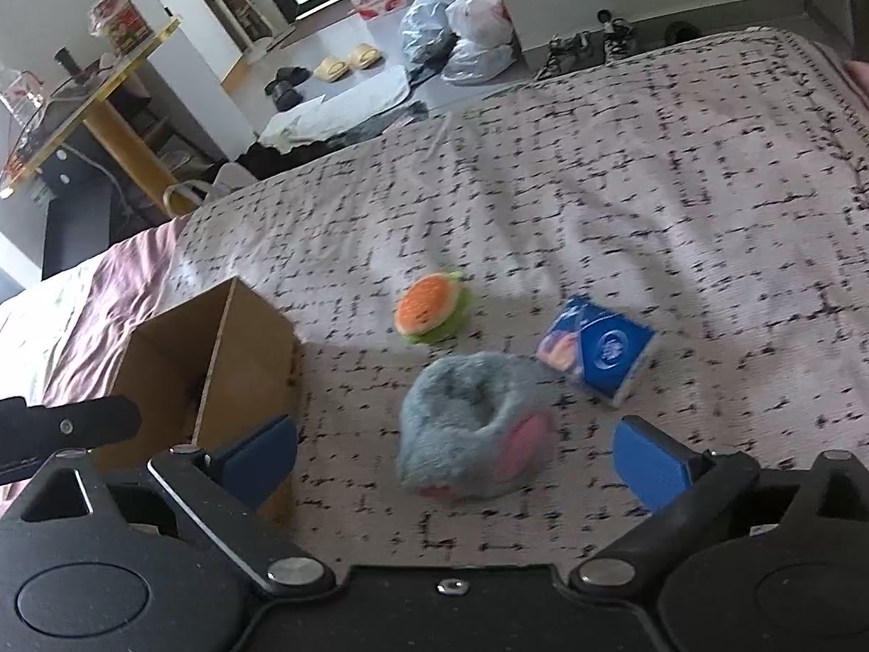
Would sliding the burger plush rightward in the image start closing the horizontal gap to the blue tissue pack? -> yes
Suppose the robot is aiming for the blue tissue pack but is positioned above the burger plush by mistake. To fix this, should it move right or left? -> right
